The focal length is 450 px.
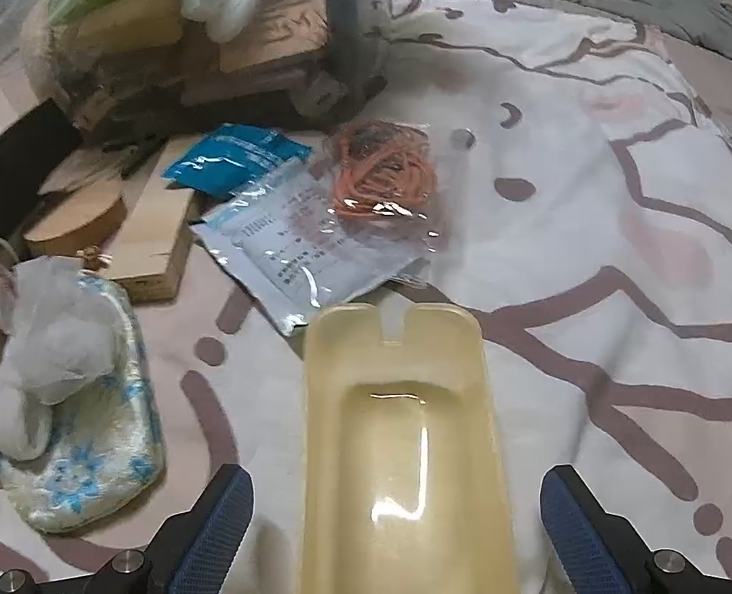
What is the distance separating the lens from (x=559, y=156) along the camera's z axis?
0.734ft

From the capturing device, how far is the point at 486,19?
358mm

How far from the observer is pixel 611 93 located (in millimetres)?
276

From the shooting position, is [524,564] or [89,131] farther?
[89,131]

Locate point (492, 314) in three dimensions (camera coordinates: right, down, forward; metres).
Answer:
(0.046, 0.006, 0.158)

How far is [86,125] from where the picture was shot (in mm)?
271

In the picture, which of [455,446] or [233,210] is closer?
[455,446]

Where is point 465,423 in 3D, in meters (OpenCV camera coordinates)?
(0.030, 0.038, 0.129)

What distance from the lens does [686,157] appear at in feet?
0.702

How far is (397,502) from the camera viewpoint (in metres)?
0.117

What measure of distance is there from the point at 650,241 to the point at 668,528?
135 mm

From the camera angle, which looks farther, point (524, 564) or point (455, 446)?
point (455, 446)

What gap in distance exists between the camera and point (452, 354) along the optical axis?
0.142 metres

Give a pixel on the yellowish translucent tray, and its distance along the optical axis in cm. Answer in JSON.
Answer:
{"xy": [406, 528], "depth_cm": 11.2}

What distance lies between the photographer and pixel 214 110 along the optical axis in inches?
10.30

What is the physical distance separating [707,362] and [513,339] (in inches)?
3.28

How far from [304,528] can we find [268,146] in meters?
0.184

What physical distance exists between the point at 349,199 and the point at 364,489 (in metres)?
0.121
